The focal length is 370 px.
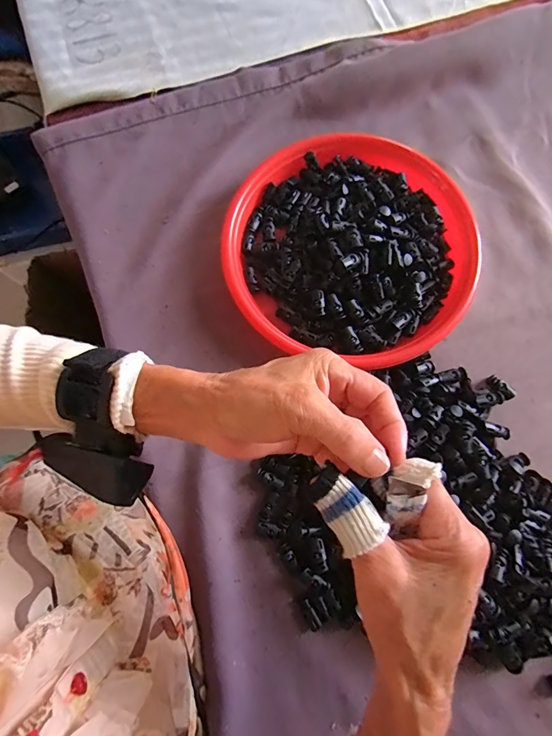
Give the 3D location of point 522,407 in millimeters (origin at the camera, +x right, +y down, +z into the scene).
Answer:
(242, 39, 367)

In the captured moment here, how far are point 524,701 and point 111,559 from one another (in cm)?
36.7

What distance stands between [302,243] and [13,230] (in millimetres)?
627

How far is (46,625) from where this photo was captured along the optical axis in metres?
0.202

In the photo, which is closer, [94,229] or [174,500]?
[174,500]

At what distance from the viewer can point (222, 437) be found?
21.8 cm

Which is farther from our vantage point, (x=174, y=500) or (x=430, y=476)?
(x=174, y=500)

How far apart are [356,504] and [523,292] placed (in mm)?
336

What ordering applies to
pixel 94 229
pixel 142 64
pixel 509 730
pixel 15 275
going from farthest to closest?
pixel 15 275 → pixel 142 64 → pixel 94 229 → pixel 509 730

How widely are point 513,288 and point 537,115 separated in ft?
0.722

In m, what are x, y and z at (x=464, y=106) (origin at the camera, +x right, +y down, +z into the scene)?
(0.219, -0.303, 0.434)

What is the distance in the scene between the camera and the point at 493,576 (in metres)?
0.303

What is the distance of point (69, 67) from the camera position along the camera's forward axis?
47.1 centimetres

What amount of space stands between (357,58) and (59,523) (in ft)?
1.864

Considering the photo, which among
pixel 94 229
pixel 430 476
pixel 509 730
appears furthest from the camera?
pixel 94 229

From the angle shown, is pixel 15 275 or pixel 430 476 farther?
pixel 15 275

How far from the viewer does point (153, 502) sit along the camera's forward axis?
0.352 meters

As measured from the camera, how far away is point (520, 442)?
14.14 inches

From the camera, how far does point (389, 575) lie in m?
0.177

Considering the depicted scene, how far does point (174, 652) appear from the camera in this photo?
27.2 centimetres

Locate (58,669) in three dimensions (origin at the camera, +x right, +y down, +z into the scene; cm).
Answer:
(-12.0, 16.6, 20.7)

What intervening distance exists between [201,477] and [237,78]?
46.5 centimetres

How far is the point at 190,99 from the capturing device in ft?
1.476
